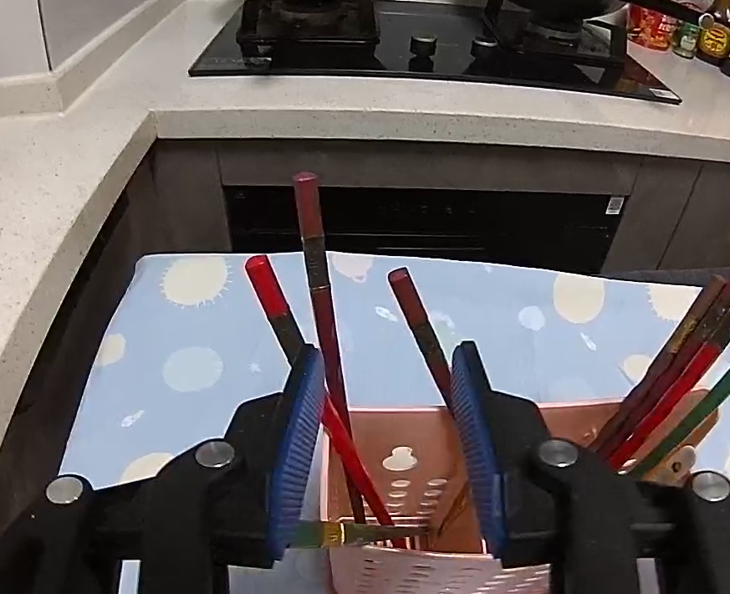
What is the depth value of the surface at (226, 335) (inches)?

Approx. 15.7 in

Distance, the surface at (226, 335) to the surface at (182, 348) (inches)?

Approx. 1.4 in

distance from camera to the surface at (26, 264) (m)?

Approx. 0.364 m

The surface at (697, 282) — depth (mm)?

Approx. 460 mm

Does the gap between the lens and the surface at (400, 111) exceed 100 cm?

No

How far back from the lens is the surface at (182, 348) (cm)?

Approx. 38.9 cm

